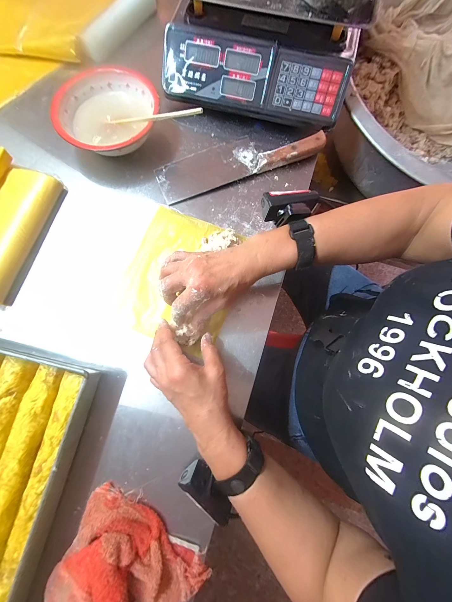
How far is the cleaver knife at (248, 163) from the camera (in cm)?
40.5
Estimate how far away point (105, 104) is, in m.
0.370
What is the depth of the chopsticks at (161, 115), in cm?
36.3
